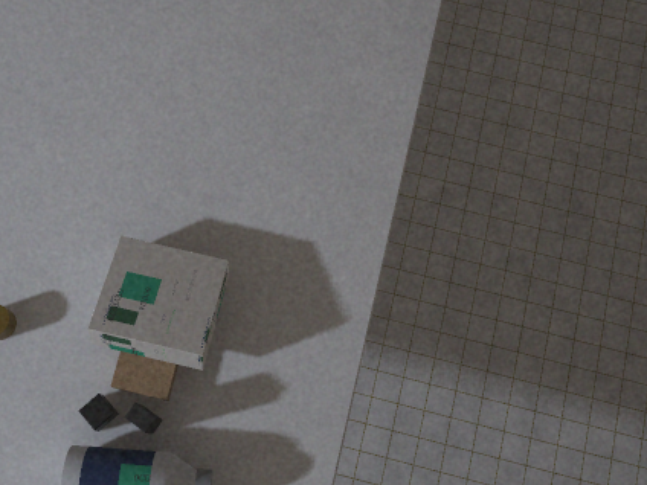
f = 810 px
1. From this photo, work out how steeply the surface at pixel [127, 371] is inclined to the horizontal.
about 0°
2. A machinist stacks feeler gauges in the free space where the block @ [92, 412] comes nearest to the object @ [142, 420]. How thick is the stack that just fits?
about 1.4 centimeters
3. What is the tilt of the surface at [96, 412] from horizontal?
about 1°
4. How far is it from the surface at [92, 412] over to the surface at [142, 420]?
about 5.8 centimeters
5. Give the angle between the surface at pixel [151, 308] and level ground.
about 14°
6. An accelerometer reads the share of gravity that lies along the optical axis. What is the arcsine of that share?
about 75°
